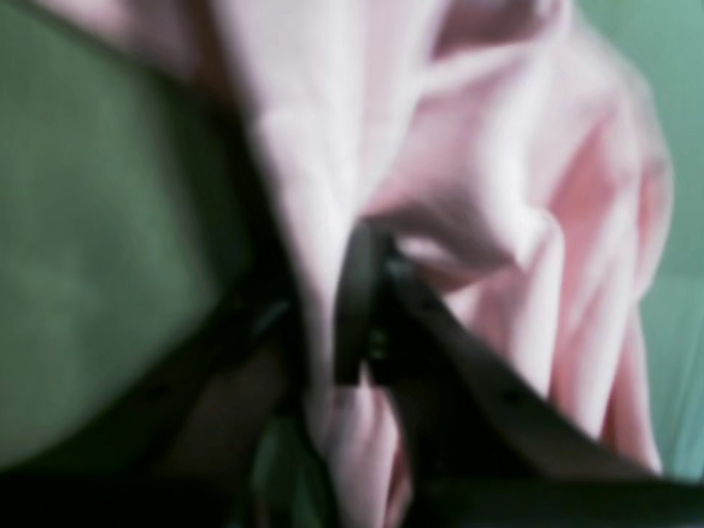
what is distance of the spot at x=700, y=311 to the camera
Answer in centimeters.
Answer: 33.3
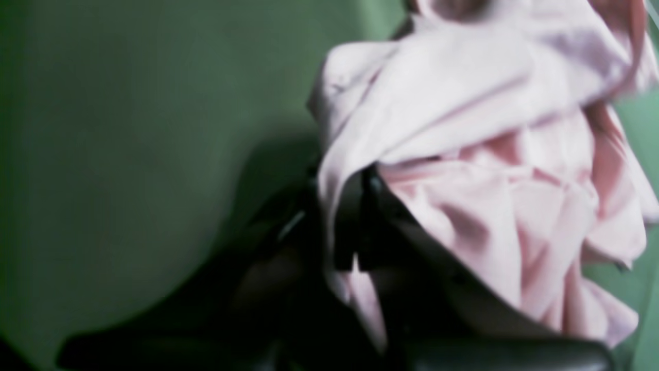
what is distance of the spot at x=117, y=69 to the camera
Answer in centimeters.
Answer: 15.4
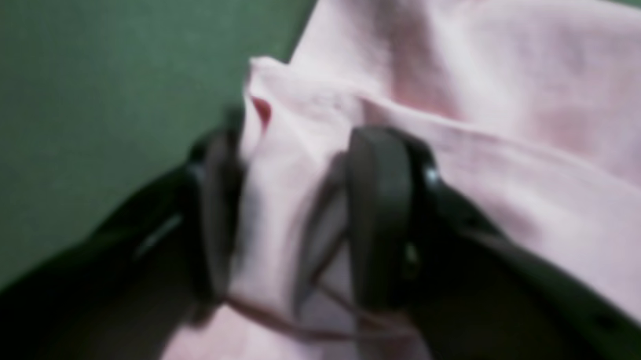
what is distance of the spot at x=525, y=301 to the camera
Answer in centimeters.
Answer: 6.4
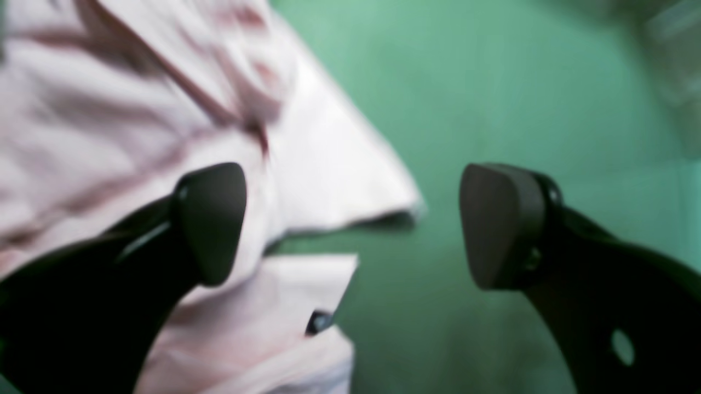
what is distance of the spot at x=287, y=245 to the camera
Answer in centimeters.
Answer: 23.2
